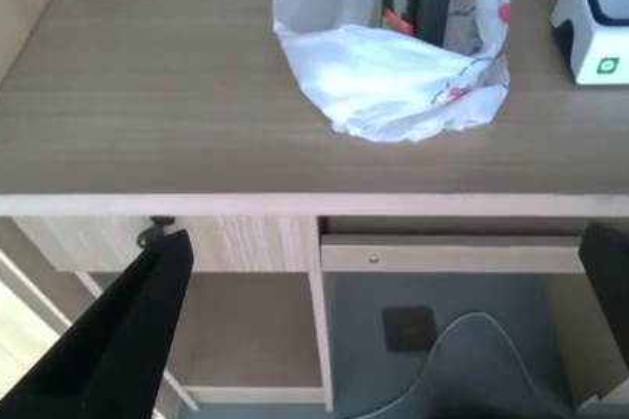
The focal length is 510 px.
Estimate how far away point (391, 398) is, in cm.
103.6
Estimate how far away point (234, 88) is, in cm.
49.8
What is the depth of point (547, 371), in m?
1.060
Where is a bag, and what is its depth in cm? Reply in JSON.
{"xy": [396, 88], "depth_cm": 41.7}
